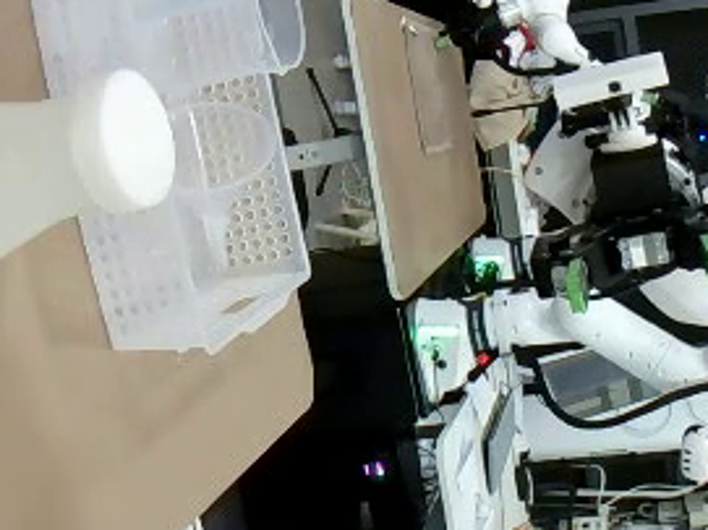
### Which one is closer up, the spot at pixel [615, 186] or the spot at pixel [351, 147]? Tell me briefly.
Should be the spot at pixel [615, 186].

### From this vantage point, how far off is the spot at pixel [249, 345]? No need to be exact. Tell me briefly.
Roughly 0.82m.

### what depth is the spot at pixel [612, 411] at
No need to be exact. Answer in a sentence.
The spot at pixel [612, 411] sits about 2.78m away.

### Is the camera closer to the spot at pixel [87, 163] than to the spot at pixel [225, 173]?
Yes.

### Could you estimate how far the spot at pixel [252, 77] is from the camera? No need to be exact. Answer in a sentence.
It's 0.74m away.

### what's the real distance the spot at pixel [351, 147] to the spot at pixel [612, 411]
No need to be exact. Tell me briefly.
Around 1.41m.

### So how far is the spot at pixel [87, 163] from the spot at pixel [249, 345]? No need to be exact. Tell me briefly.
Approximately 0.50m.

